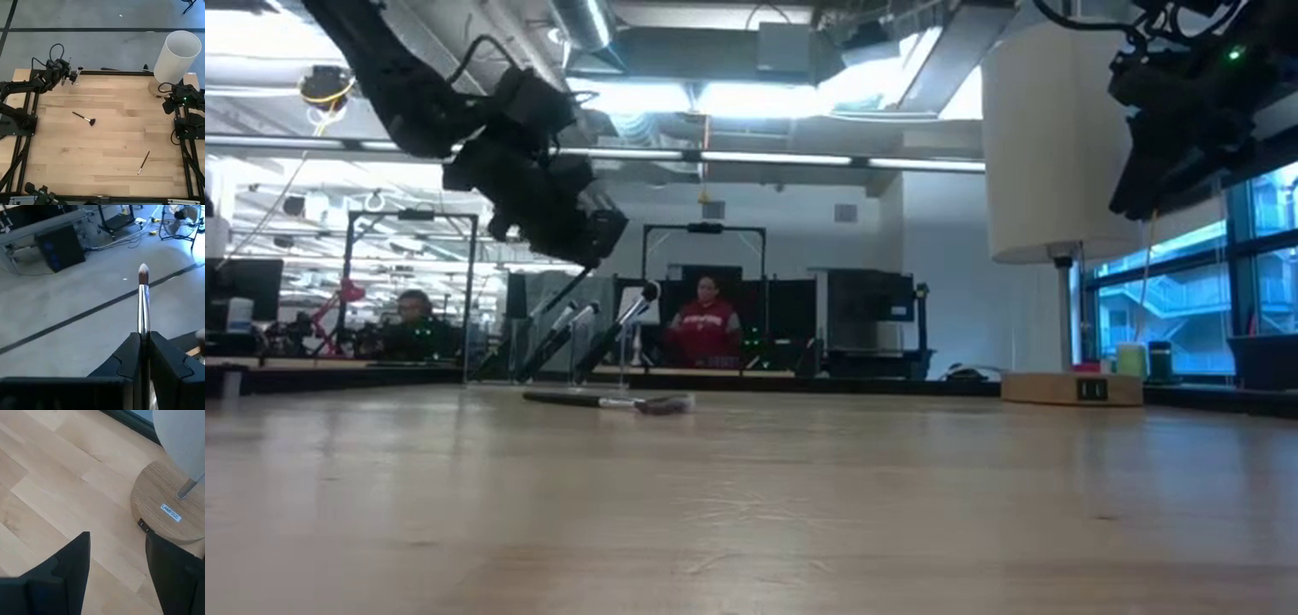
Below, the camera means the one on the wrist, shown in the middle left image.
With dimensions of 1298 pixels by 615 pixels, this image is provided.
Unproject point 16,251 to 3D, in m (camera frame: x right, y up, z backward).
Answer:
(-1.217, 0.799, -2.845)

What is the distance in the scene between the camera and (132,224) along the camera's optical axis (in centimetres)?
286.8

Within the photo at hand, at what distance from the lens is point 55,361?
144.9 cm

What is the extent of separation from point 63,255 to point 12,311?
3.045 ft

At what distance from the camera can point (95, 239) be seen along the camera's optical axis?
2.978 metres

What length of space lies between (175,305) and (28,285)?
73.86 inches

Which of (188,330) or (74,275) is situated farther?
(74,275)

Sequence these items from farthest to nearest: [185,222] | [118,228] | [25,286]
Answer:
[118,228] → [25,286] → [185,222]

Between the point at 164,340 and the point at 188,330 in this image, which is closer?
the point at 164,340

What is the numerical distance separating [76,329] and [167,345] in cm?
159.0

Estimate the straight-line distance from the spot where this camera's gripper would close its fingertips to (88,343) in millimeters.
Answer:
1408

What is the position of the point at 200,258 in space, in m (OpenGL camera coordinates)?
(1.090, 0.546, -1.931)

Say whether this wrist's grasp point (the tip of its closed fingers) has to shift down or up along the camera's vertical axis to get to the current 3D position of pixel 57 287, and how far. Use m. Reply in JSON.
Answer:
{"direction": "up", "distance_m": 0.251}

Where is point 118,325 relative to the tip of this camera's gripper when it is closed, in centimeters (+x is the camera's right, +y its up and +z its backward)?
(11.4, -13.0, -142.8)

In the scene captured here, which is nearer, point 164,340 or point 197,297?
point 164,340

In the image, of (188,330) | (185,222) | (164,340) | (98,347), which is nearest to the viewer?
(164,340)

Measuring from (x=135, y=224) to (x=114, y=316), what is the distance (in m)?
1.985

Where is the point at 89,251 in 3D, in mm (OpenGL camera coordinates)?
(-179, 824, -2799)

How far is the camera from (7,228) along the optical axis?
2450 mm

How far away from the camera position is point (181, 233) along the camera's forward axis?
2309mm

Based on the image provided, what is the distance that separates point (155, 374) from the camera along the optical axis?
8.5cm

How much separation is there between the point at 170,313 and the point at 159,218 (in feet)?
7.270

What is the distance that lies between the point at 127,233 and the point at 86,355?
2.199 meters

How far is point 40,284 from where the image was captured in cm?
243.2

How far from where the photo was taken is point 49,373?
137.9 centimetres

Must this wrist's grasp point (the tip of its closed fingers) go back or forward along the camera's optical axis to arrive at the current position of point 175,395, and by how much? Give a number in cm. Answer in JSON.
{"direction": "back", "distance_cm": 4.7}

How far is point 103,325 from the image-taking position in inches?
62.44
